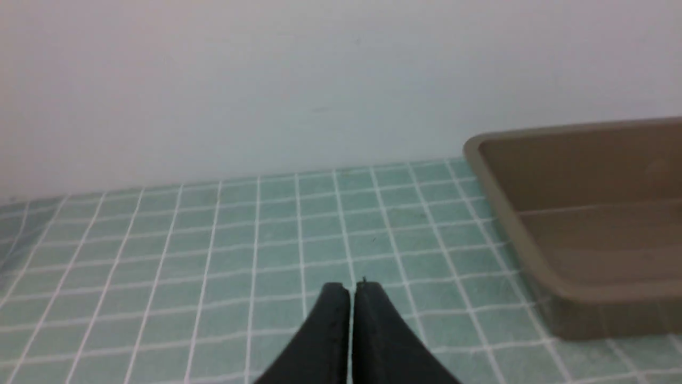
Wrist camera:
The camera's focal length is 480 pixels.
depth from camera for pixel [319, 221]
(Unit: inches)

18.9in

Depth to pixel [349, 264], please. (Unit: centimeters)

42.8cm

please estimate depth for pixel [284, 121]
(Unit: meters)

0.515m

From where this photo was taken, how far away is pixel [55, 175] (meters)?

0.529m

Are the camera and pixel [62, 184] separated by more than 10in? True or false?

true

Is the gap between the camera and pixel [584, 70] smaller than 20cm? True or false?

false

